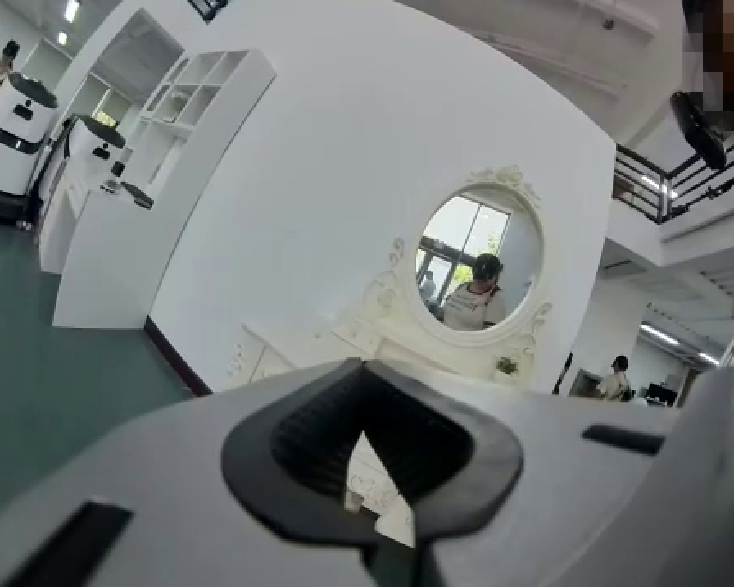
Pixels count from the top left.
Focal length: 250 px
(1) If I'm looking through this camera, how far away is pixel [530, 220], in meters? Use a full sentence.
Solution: Pixel [530, 220] is at a depth of 0.828 m.
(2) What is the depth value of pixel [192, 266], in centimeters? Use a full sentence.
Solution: The range from the camera to pixel [192, 266] is 120.8 cm.
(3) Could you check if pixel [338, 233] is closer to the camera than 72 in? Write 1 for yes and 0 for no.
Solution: 1
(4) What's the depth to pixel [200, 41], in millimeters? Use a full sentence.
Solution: The range from the camera to pixel [200, 41] is 1502 mm.
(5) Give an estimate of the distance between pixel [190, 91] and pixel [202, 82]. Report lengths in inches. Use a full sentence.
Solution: The segment joining pixel [190, 91] and pixel [202, 82] has a length of 6.7 in.
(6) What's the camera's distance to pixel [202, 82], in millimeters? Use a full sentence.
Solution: Seen from the camera, pixel [202, 82] lies at a depth of 1002 mm.
